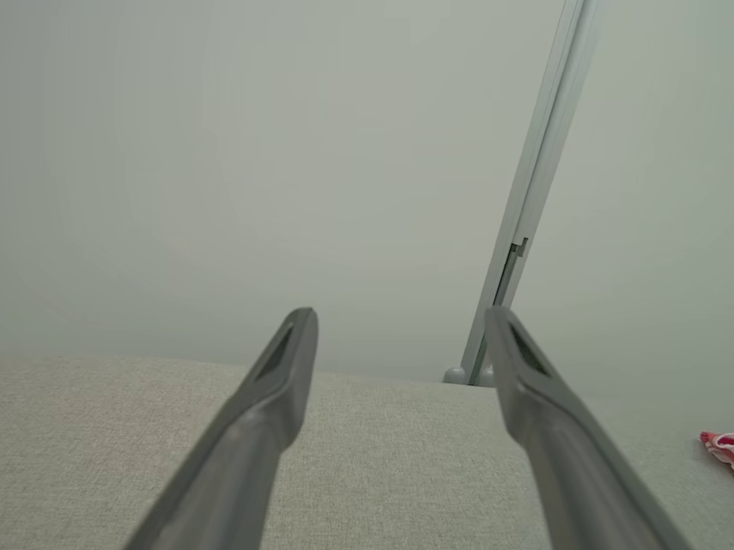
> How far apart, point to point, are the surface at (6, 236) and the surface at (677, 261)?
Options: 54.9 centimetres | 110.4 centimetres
110.4 centimetres
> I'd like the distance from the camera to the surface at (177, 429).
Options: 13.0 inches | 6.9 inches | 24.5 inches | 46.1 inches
13.0 inches
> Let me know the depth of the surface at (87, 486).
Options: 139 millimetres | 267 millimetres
267 millimetres
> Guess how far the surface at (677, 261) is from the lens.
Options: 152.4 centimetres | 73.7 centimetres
73.7 centimetres
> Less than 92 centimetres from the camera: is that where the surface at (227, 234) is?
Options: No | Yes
Yes
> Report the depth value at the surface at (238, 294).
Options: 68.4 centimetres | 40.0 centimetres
68.4 centimetres
